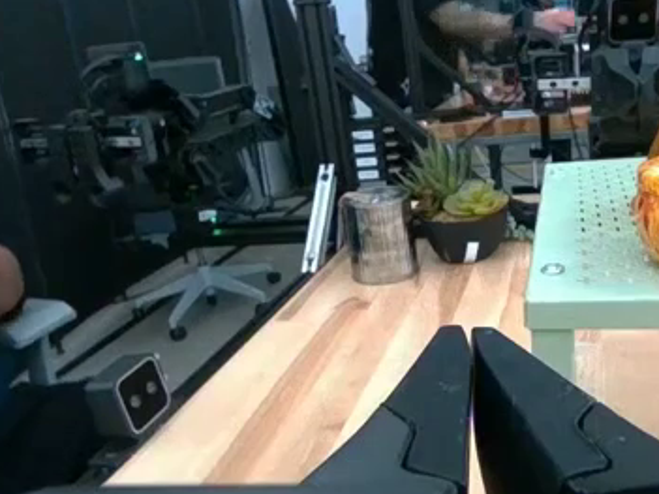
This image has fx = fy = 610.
| nearest to cam (point (119, 265)|point (588, 378)) | point (588, 378) |
| measured distance point (620, 224) to point (119, 265) | 2.8m |
| measured depth of point (25, 248) | 2.5m |
| point (8, 226) depth (from camera) | 2.4m |
| viewer distance to point (25, 79) | 2.4m |
